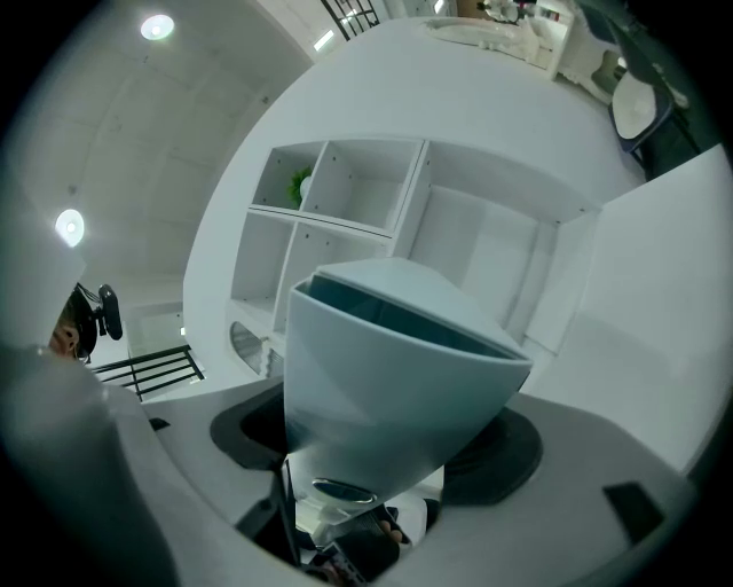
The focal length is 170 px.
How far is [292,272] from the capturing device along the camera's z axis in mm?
557

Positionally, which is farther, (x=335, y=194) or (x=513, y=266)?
(x=335, y=194)

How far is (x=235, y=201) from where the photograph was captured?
3.298 feet

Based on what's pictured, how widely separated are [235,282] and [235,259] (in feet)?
0.336

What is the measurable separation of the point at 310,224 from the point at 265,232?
1.229 ft

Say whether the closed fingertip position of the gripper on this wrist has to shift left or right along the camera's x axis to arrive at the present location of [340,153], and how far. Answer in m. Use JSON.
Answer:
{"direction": "left", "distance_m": 0.092}

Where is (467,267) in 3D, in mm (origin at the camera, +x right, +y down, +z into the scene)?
(339, -90, 544)

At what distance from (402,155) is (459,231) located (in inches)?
12.34

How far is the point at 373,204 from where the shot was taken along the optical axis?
649 mm

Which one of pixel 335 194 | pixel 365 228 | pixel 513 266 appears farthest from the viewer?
pixel 335 194

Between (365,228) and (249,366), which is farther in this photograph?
(249,366)

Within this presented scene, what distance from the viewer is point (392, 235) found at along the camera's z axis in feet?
1.307

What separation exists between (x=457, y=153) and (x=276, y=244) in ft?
2.698

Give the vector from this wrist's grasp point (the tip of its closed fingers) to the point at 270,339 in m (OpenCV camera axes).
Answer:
(-0.339, 0.109, 0.445)

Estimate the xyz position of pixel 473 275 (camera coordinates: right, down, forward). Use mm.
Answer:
(357, -62, 537)

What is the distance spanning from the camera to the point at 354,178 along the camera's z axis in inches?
25.30

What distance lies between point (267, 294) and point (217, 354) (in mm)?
1082

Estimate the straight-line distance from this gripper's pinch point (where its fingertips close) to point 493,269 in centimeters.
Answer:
60.1

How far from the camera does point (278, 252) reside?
0.808m

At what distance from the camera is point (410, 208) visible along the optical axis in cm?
39.7

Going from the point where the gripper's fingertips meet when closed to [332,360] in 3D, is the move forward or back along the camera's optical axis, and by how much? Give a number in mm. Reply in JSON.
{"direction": "back", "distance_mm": 53}

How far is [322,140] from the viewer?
0.447 meters

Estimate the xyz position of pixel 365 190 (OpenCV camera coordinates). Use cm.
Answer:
(-1.3, -42.8, 65.6)

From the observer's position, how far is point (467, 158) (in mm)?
356

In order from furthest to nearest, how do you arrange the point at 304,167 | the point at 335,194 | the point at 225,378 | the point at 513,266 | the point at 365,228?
1. the point at 225,378
2. the point at 304,167
3. the point at 335,194
4. the point at 513,266
5. the point at 365,228

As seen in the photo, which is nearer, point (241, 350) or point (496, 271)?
point (496, 271)

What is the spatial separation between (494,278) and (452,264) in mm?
149
